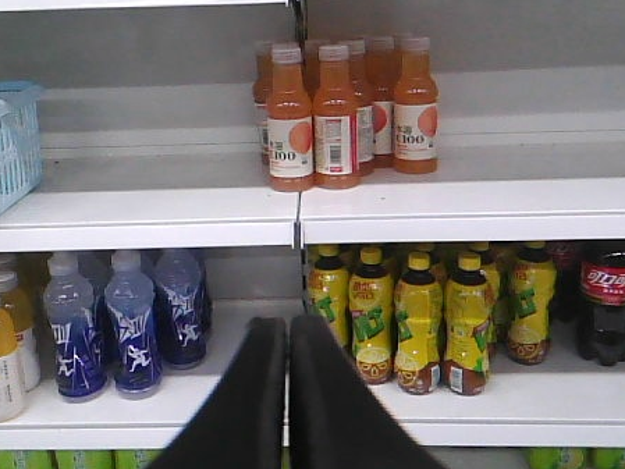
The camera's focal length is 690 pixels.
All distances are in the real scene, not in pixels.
| Euclidean the spot at (x=608, y=340)–the spot at (x=238, y=299) | 0.624 meters |
| the spot at (x=203, y=253) depth from viewpoint | 1.252 meters |
| estimated depth of the spot at (x=238, y=299) | 1.293 meters |
| the spot at (x=223, y=429) vs the spot at (x=49, y=2) nearer | The spot at (x=223, y=429) |
| the spot at (x=446, y=384) depth value | 1.030 meters |
| true distance the spot at (x=223, y=429) to the spot at (x=446, y=384) | 0.989 meters |
| the spot at (x=109, y=447) z distance from camera | 0.973 meters |
| the spot at (x=608, y=340) camera distance | 1.059 meters |
